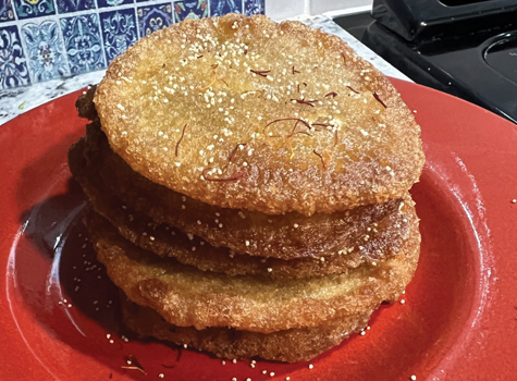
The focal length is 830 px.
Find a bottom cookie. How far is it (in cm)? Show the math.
Position in the image: (245, 340)
Edges: (127, 327), (362, 327)
Size in the image = 362 - 127 = 235 px
True size ~ 9.7 cm
Distance = focal length * true size / size in the image = 830 * 9.7 / 235 = 34.3 cm
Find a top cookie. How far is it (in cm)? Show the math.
Position in the image: (258, 119)
Edges: (98, 86), (421, 148)
Size in the image = sqrt((421 - 98)**2 + (148 - 86)**2) = 329 px
True size ~ 13.2 cm
Distance = focal length * true size / size in the image = 830 * 13.2 / 329 = 33.3 cm
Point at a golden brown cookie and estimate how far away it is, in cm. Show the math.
Position in the image: (247, 224)
Edges: (74, 172), (397, 247)
Size in the image = sqrt((397 - 74)**2 + (247 - 172)**2) = 332 px
True size ~ 12.9 cm
Distance = focal length * true size / size in the image = 830 * 12.9 / 332 = 32.2 cm
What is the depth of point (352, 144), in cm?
32.3
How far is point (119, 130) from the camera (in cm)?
32.2
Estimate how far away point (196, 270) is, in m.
0.341
